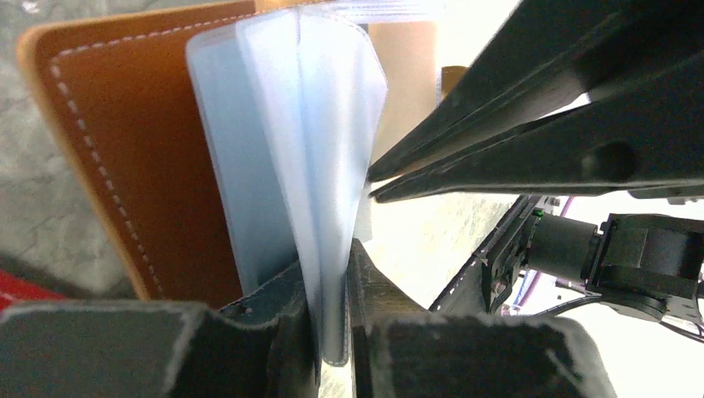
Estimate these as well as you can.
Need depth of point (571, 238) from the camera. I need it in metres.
0.343 metres
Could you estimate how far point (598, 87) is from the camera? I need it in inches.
3.3 inches
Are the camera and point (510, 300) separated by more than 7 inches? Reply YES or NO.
YES
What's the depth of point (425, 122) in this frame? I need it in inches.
4.1 inches
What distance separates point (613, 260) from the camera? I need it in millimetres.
308 millimetres
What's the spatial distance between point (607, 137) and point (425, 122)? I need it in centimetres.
4.7 centimetres
